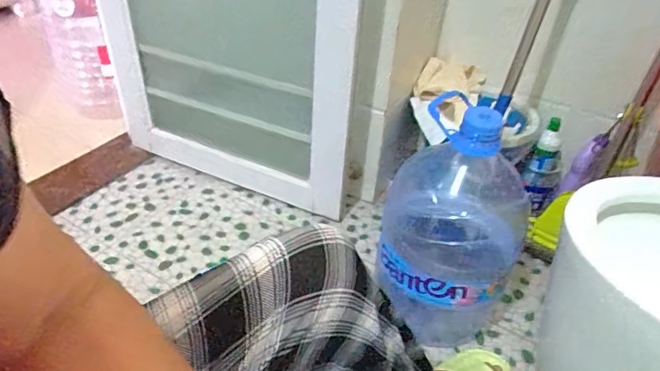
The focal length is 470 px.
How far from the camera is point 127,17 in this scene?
3.807 feet

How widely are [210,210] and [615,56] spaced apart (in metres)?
1.08

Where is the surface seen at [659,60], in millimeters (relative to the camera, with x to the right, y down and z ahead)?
(584, -222, 831)

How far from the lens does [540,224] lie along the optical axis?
3.571ft

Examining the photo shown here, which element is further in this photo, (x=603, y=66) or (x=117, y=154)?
(x=117, y=154)

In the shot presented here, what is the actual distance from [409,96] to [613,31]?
0.50 meters

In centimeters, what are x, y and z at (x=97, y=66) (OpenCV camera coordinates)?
(-67.4, -34.6, 136.3)

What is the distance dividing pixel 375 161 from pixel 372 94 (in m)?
0.23

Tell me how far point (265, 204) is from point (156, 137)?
387mm

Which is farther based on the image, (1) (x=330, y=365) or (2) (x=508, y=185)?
(2) (x=508, y=185)

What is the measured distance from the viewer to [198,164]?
4.212 feet

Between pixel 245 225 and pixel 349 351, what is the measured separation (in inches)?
26.85

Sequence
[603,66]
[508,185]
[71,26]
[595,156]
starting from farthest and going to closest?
1. [71,26]
2. [603,66]
3. [595,156]
4. [508,185]

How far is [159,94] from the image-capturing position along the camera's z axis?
125.5cm

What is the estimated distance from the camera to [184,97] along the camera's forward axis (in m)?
1.22

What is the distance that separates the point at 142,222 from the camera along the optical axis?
1.16 m

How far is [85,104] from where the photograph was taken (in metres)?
1.44

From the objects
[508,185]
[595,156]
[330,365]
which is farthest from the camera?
[595,156]

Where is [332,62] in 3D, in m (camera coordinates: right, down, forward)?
(0.005, -0.249, 0.951)

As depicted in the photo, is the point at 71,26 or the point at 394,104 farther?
the point at 71,26

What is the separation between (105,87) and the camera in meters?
1.39

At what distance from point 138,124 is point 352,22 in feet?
2.66

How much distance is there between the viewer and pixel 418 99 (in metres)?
1.12
